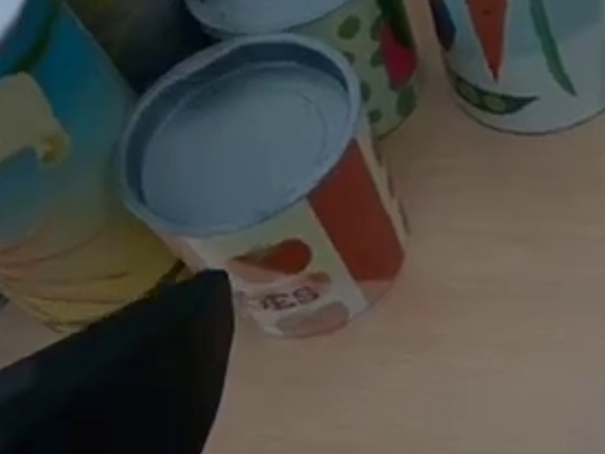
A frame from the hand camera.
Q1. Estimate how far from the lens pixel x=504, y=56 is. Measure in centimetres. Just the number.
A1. 19.3

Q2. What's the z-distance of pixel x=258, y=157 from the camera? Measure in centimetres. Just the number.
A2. 18.3

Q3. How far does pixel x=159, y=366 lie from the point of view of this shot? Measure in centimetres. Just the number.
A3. 8.6

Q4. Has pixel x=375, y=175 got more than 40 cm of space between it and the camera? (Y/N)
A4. N

